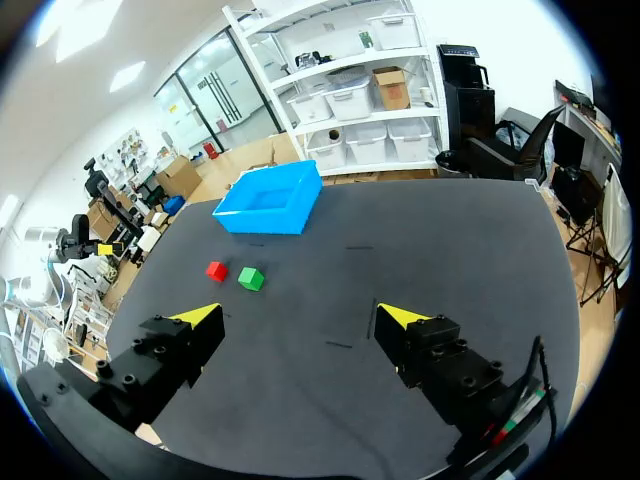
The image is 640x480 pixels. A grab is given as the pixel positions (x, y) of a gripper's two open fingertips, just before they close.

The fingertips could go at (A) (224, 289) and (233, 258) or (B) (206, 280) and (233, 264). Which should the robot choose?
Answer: B

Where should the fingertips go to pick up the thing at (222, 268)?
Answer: [[211, 283], [227, 263]]

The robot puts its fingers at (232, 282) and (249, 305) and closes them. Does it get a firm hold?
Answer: No

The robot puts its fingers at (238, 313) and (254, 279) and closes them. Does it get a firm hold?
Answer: No

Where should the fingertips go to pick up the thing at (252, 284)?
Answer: [[242, 297], [260, 265]]

